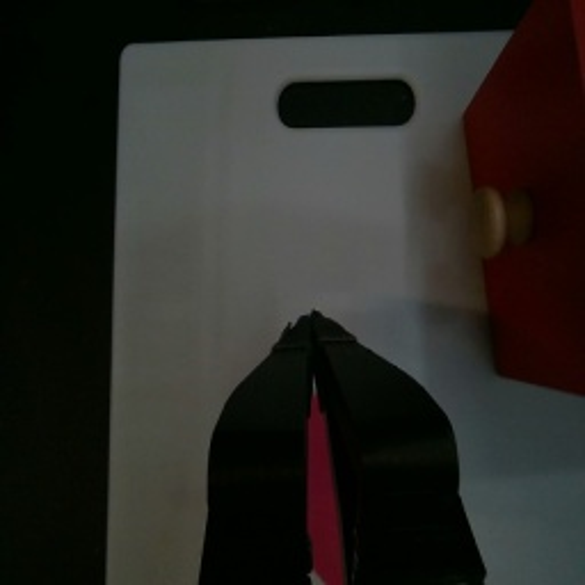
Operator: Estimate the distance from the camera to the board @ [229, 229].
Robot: around 22.3 centimetres
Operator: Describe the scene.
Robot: A black gripper points over a white board with a rounded slot near its top edge, and a strip of pink shows between the fingers. On the right is a red box-like object with a light wooden knob. The lighting is dim and the surroundings are nearly black.
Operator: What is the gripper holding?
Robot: The gripper's fingers are closed at the tips and don't appear to be holding anything.
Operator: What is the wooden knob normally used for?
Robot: It is normally gripped to pull something open, such as a drawer or door.
